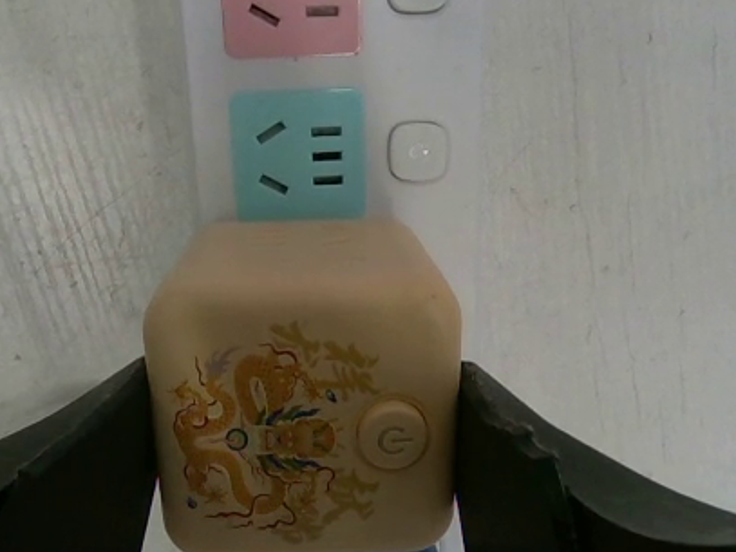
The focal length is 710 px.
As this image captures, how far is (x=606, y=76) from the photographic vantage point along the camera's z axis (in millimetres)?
220

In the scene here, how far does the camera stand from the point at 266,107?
179 millimetres

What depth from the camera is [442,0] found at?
17.7 cm

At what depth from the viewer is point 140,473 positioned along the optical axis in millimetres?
125

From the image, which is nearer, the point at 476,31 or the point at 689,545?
the point at 689,545

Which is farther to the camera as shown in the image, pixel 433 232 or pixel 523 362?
pixel 523 362

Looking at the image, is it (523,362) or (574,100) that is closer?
(574,100)

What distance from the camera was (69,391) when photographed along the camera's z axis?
222 mm

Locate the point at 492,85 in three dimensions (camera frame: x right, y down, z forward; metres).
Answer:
(0.037, -0.057, 0.216)

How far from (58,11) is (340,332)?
13.4 centimetres

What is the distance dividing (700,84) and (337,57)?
0.398ft

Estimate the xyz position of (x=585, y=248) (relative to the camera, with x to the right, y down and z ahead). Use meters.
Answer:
(0.071, -0.009, 0.235)

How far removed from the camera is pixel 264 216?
0.186m

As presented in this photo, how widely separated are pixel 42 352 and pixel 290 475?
12.6 cm

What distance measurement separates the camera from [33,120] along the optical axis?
199 mm

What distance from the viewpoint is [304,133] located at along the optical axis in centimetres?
18.2

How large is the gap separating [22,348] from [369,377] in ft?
0.466

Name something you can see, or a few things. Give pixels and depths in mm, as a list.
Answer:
- tan cube (301, 415): 125 mm
- pink socket (288, 2): 173 mm
- teal socket (297, 149): 183 mm
